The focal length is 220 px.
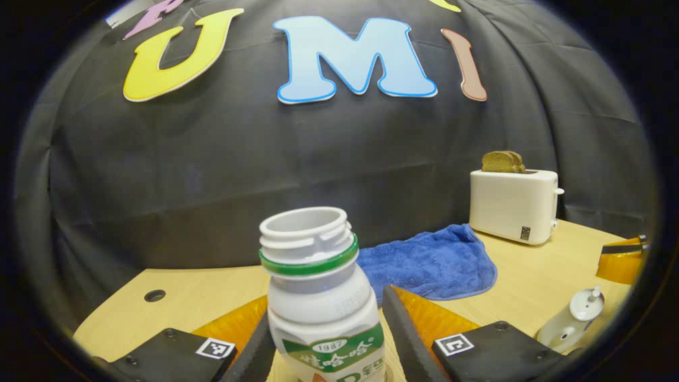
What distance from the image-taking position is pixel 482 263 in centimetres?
29.3

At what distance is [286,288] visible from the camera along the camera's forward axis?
0.079 metres

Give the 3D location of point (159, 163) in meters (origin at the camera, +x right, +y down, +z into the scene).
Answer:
(-0.380, -0.072, 0.334)

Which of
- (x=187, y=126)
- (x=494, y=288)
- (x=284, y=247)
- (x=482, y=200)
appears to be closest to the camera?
(x=284, y=247)

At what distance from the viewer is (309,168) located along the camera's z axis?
42.1cm

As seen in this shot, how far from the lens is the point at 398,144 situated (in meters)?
0.455

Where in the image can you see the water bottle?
(323,309)

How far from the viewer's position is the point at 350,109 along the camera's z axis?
425 mm

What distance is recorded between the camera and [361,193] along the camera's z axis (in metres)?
0.452

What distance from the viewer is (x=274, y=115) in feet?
1.287

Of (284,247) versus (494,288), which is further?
(494,288)

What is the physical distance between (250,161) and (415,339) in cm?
40.8

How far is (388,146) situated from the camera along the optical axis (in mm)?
452

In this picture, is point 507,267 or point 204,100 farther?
point 204,100

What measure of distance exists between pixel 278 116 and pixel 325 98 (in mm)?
104

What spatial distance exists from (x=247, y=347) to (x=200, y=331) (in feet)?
0.097

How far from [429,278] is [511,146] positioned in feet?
2.226

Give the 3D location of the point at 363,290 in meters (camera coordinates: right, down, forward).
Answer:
(0.011, 0.051, 0.087)
